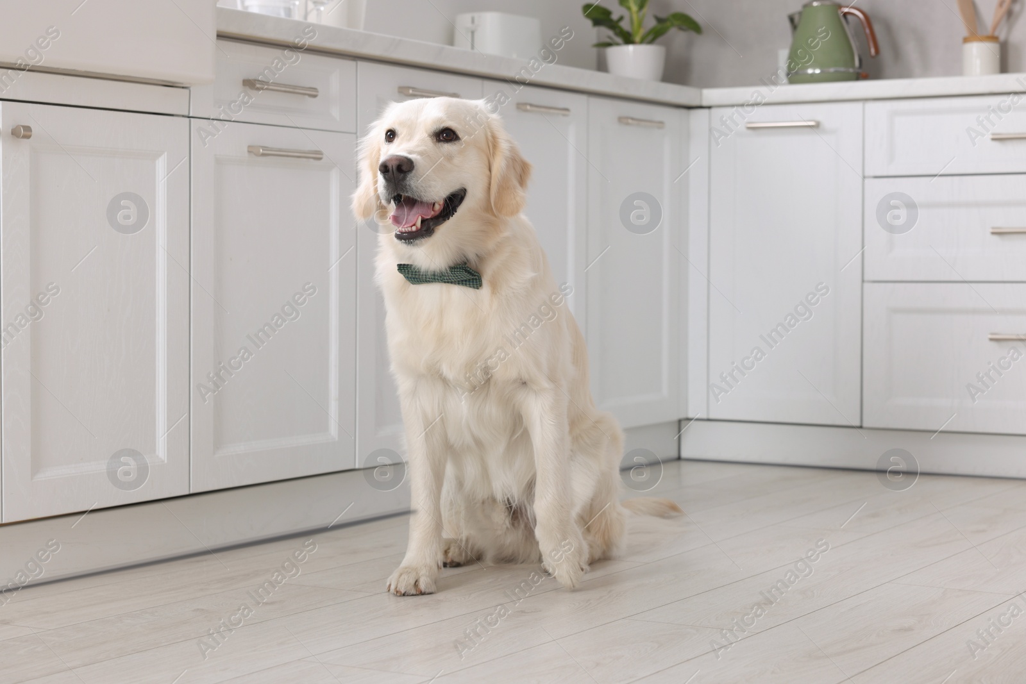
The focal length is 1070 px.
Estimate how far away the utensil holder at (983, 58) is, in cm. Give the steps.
Edge pixels: (981, 35), (981, 75)
Real size ≈ 13.3 cm
Apparent size = 75 - 35 = 40 px
Distance = focal length · real size / apparent size = 1070 · 13.3 / 40 = 355.8 cm
